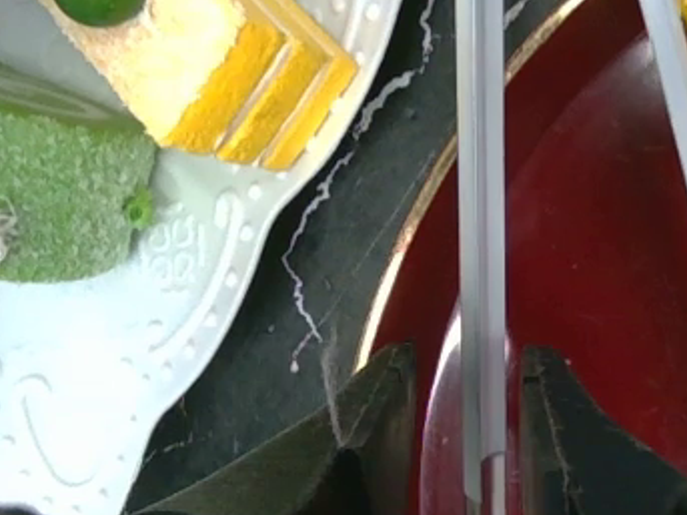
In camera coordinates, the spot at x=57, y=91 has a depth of 209 mm.
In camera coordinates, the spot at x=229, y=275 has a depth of 189 mm.
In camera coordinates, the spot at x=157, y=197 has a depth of 212 mm.
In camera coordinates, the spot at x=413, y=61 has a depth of 189 mm.
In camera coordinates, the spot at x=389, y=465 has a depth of 125 mm.
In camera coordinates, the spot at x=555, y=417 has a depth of 102 mm.
